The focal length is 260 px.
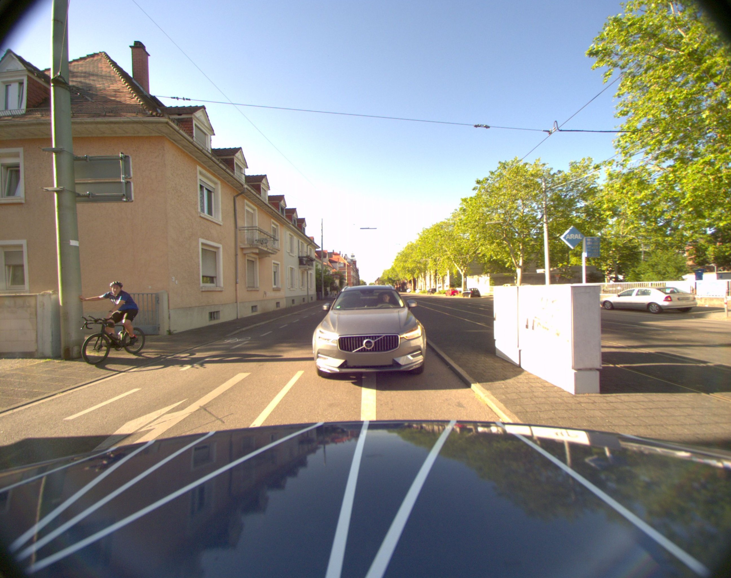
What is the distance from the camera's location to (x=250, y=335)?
10.2 meters

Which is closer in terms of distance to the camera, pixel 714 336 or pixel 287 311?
pixel 714 336

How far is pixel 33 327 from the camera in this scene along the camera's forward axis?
5792 millimetres

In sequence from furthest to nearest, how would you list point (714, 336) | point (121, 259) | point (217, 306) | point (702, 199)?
1. point (702, 199)
2. point (217, 306)
3. point (121, 259)
4. point (714, 336)

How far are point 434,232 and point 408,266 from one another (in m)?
31.8

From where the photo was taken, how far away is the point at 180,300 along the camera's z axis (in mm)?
9911

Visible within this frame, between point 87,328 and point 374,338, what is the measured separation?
21.0 ft

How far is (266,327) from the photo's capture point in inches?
492

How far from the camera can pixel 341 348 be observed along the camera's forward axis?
12.3 ft

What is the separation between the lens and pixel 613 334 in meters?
7.77

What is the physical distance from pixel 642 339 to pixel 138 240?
1619 cm

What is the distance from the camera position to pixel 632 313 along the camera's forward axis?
14.9 metres

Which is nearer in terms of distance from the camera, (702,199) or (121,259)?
(121,259)

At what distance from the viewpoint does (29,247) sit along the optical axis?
9214 millimetres

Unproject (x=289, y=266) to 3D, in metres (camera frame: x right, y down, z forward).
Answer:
(-7.08, -2.28, 23.36)

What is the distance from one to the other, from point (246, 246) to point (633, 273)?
1341 inches

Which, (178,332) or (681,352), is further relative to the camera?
(178,332)

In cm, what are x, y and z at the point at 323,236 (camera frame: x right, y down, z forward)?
(-662, -826, 3871)

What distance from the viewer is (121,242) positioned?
30.2 feet

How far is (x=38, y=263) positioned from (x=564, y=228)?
36572mm

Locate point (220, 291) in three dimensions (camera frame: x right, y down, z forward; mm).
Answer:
(-7066, -42, 12423)

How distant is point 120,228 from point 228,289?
4904 millimetres

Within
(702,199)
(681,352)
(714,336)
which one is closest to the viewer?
(681,352)
